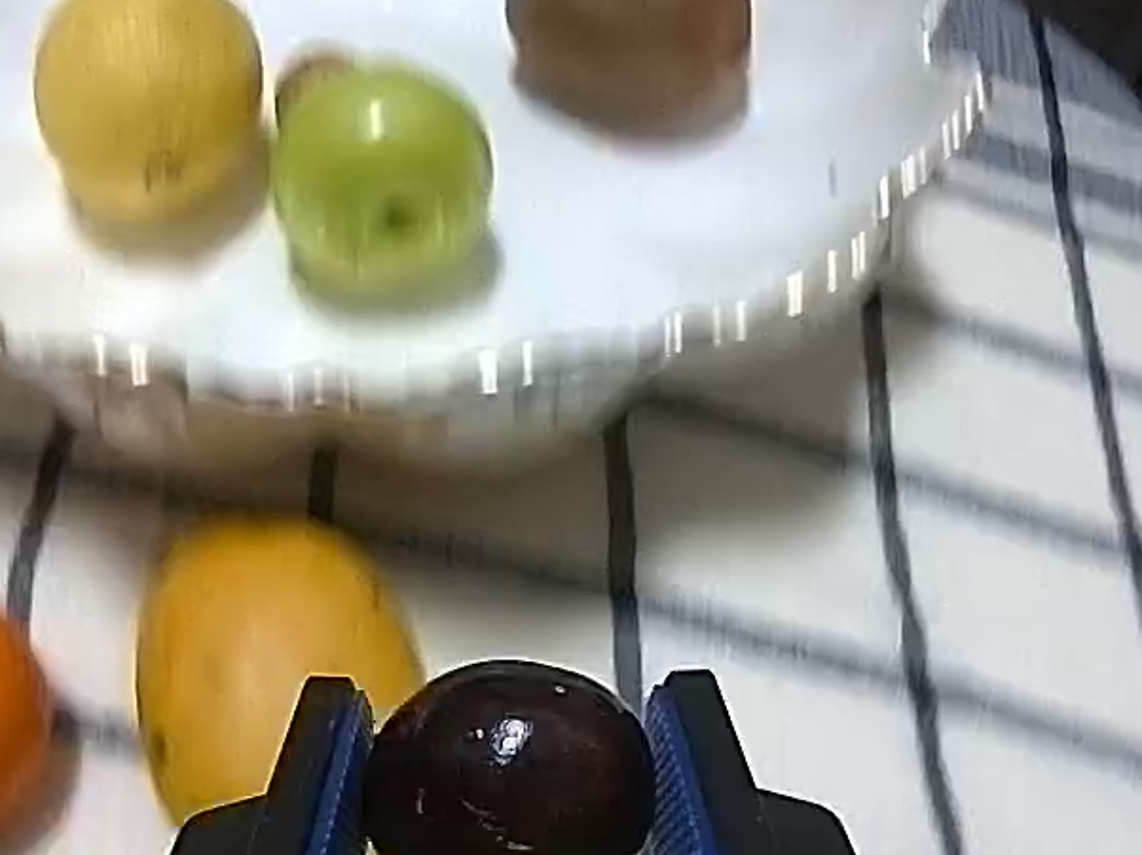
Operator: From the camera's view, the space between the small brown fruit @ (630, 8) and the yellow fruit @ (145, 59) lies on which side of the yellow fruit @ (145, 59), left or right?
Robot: Right.
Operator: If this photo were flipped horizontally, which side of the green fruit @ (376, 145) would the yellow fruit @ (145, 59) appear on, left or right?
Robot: Right.
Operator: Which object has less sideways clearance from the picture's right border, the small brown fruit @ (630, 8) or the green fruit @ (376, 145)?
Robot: The small brown fruit.
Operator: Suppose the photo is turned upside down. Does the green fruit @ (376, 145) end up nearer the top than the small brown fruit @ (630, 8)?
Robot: Yes.
